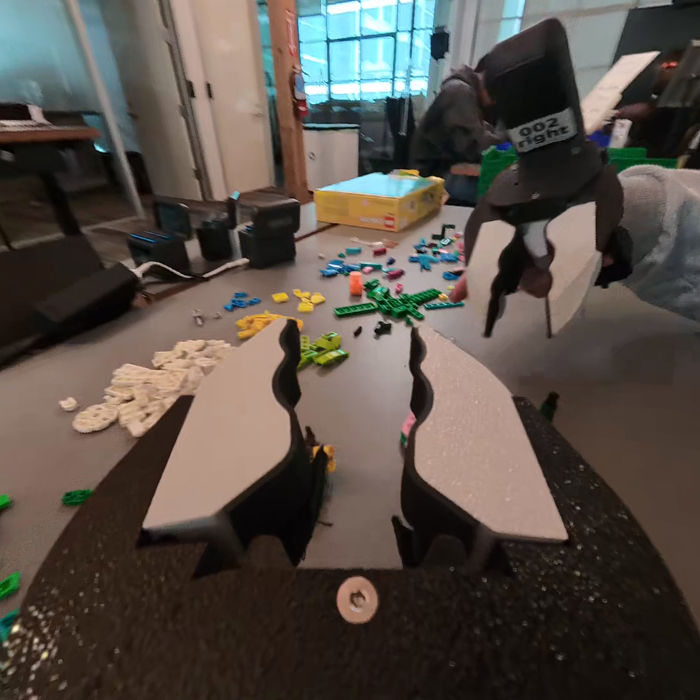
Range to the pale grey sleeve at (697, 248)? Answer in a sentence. The camera is separated from the pale grey sleeve at (697, 248) by 0.29 m.
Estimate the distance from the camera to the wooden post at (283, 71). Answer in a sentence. In camera coordinates, the wooden post at (283, 71) has a depth of 3.27 m.
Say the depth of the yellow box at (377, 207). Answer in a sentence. The camera is separated from the yellow box at (377, 207) by 0.67 m.
